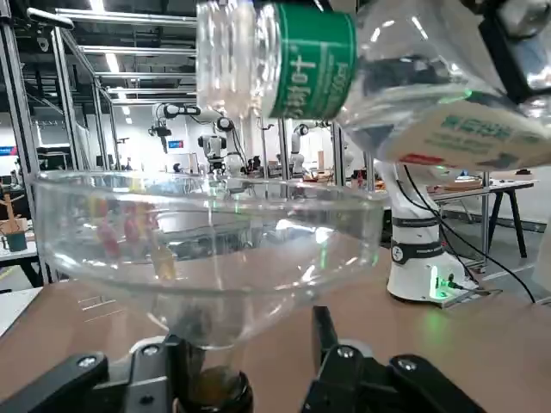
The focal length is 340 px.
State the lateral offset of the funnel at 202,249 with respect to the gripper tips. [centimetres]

Looks like 1.2 centimeters to the left.

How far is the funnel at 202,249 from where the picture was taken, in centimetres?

That's 9.6 centimeters.

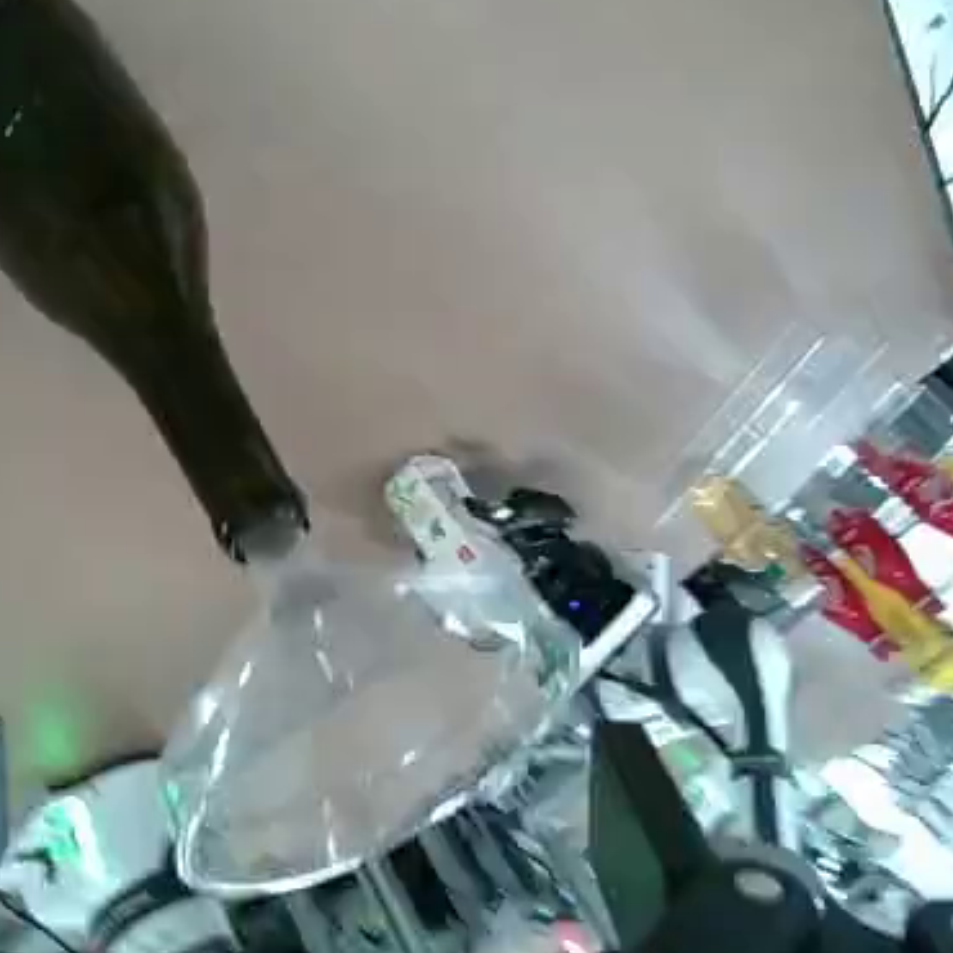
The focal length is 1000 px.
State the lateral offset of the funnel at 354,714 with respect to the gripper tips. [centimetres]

Looks like 0.5 centimeters to the right.

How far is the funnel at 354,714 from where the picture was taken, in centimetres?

That's 28.3 centimeters.

